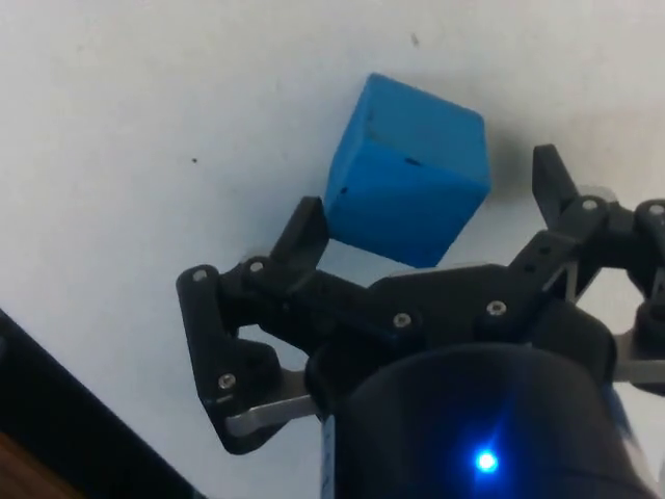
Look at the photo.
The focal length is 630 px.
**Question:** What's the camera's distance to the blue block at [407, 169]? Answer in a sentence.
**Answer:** The range from the camera to the blue block at [407, 169] is 22.1 cm.

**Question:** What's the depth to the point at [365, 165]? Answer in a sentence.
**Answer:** Measured from the camera, the point at [365, 165] is 22.2 cm away.

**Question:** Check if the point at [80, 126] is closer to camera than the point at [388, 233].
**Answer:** No

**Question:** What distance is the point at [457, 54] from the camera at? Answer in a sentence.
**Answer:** By my estimate, the point at [457, 54] is 24.2 cm from the camera.

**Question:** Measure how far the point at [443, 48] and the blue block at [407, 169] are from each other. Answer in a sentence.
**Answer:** A string stretched from the point at [443, 48] to the blue block at [407, 169] would measure 5.5 cm.

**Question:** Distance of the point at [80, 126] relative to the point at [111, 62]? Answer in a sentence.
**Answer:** The actual distance between the point at [111, 62] and the point at [80, 126] is close to 3.9 cm.

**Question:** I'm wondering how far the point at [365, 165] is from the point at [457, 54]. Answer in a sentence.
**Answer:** The point at [457, 54] and the point at [365, 165] sit about 6.1 cm from each other.

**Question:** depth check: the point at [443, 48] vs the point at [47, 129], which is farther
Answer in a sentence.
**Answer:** Of the point at [443, 48] and the point at [47, 129], the more distant from the viewpoint is the point at [47, 129].

